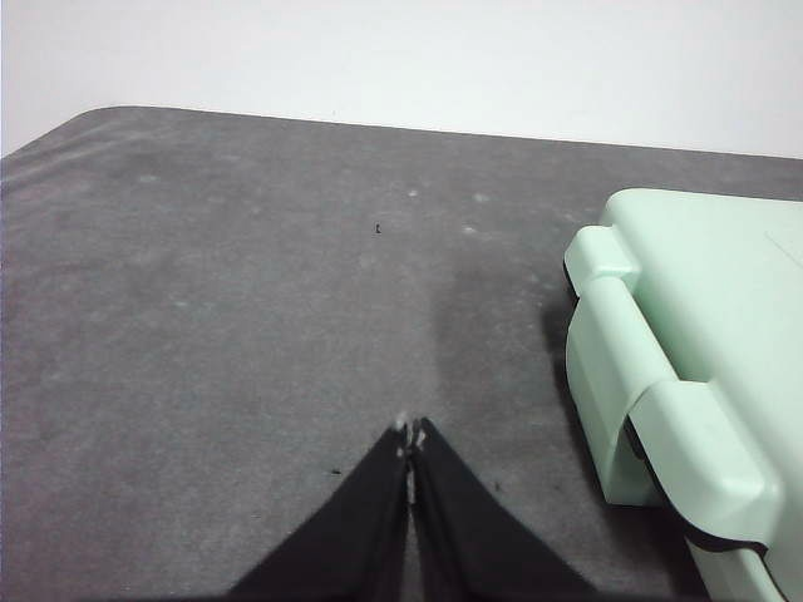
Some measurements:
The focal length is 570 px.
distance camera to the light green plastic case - 22.6 cm
